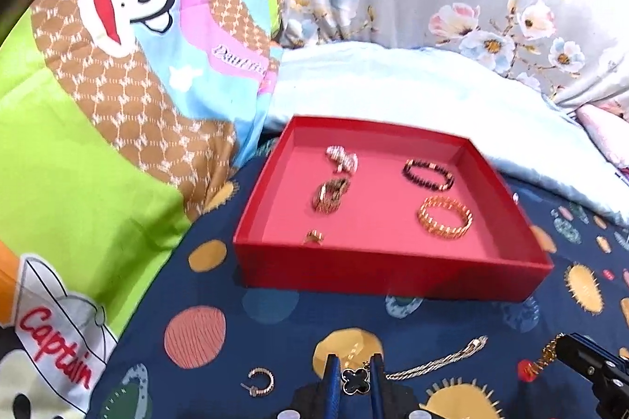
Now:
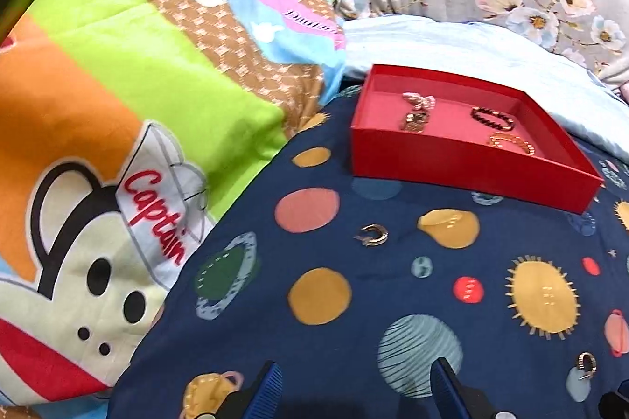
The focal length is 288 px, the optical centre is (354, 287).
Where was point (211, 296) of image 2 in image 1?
out of view
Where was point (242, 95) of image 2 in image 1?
[134, 182]
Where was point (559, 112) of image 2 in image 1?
[507, 157]
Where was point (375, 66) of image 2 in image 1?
[295, 118]
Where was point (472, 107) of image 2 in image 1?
[405, 161]
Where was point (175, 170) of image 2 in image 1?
[61, 303]
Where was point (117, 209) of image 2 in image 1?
[20, 346]
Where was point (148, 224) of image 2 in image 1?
[50, 358]
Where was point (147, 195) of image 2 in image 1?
[43, 330]
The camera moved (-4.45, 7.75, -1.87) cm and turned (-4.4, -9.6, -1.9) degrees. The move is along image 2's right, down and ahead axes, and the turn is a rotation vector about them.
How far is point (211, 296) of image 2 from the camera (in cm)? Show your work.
In image 1: out of view, so can't triangulate
Depth by eye ~ 17.0 cm
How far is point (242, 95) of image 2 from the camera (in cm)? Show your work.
In image 1: (134, 182)
Lens distortion: too large to triangulate
Depth by eye ~ 22.3 cm
